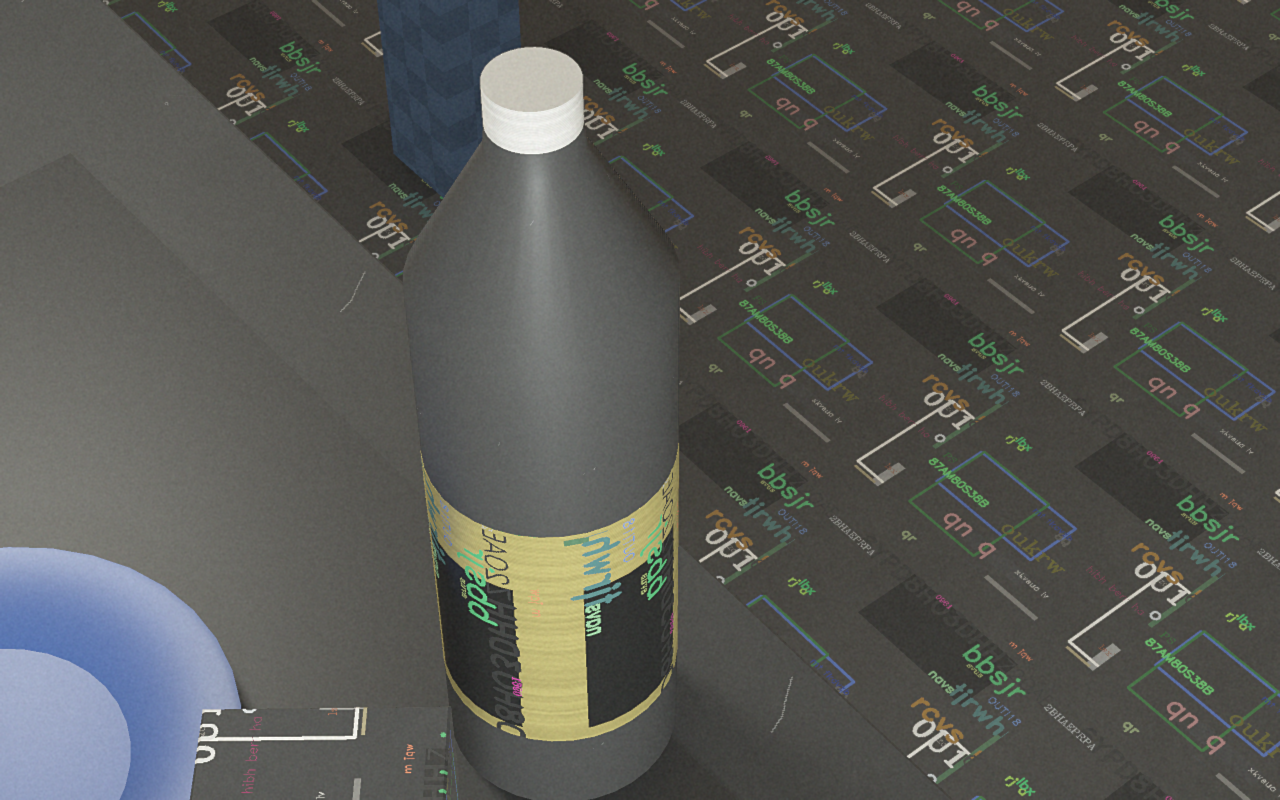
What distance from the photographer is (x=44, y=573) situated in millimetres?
942

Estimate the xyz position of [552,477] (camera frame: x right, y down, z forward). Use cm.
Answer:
(-2.8, 2.5, 74.7)

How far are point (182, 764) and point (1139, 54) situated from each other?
1.897 meters

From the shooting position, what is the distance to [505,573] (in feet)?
2.578

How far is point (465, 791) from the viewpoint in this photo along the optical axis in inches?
34.84

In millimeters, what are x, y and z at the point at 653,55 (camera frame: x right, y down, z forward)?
(15, -377, 2564)

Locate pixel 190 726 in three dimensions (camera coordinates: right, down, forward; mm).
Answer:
(-171, 124, 892)

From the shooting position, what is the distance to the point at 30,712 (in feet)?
2.973

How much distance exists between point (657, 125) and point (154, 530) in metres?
1.563

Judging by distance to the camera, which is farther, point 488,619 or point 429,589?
point 429,589

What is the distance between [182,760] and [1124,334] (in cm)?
153.6

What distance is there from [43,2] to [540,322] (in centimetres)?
61.6

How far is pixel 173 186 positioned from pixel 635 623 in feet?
1.371

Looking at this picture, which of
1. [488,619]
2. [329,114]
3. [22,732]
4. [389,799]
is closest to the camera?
[389,799]

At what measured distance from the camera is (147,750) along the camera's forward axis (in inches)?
35.06

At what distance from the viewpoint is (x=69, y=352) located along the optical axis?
1.046 metres

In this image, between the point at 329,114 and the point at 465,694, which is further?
the point at 329,114

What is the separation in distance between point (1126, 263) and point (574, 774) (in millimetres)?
1574

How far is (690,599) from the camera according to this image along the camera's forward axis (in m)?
0.949

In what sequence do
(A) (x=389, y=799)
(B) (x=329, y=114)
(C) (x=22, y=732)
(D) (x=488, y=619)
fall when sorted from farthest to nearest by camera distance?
1. (B) (x=329, y=114)
2. (C) (x=22, y=732)
3. (D) (x=488, y=619)
4. (A) (x=389, y=799)

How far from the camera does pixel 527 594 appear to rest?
2.595ft

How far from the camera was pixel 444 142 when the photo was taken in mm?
2335
